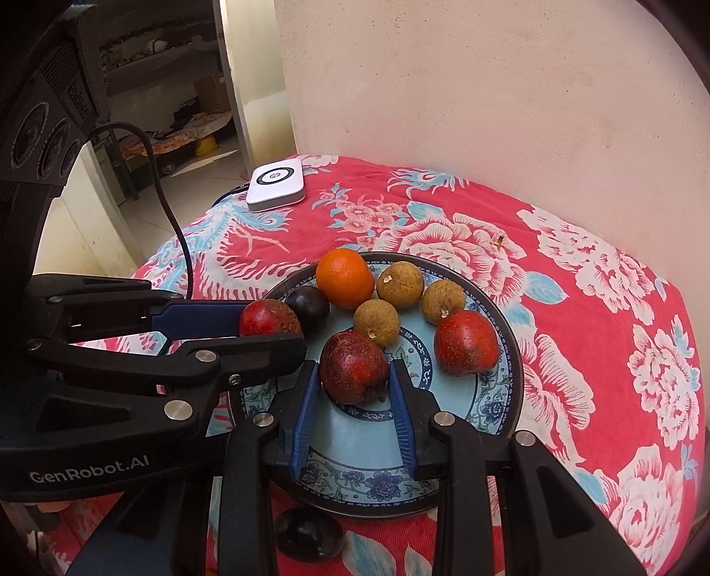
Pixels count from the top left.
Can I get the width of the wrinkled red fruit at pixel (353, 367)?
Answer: 3 cm
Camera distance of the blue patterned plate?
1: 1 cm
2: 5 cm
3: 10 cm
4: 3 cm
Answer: 3
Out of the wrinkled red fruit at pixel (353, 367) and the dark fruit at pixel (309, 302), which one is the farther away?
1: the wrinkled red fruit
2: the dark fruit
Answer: 2
